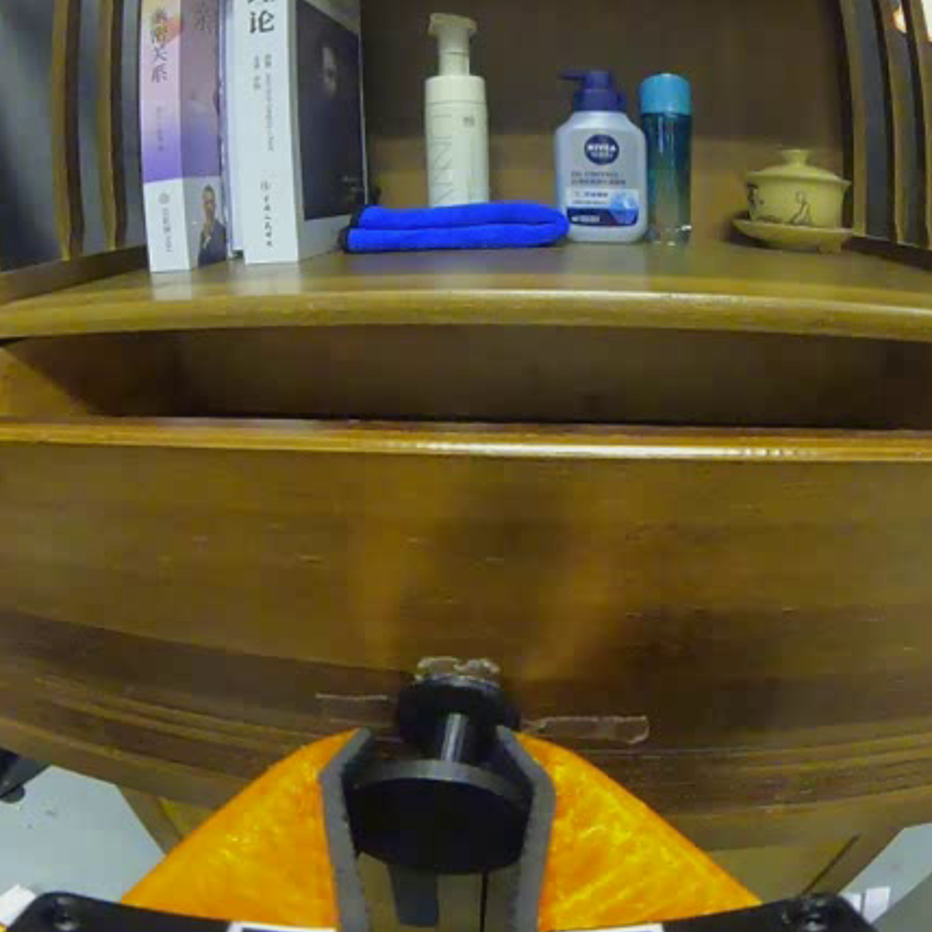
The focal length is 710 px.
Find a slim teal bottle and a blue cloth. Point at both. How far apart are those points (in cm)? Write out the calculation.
Slim teal bottle: at (661, 96), depth ≈ 41.0 cm
Blue cloth: at (479, 227), depth ≈ 40.7 cm
Difference across the image ≈ 17.5 cm
Depth difference = 41.0 - 40.7 = 0.3 cm
Straight-line distance = √(difference across the image² + depth difference²) = √(17.5² + 0.3²) = 17.5 cm
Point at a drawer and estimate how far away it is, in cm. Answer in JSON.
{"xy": [854, 574], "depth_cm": 13.2}
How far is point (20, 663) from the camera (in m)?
0.17
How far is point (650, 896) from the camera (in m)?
0.07
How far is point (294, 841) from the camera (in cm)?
9.0
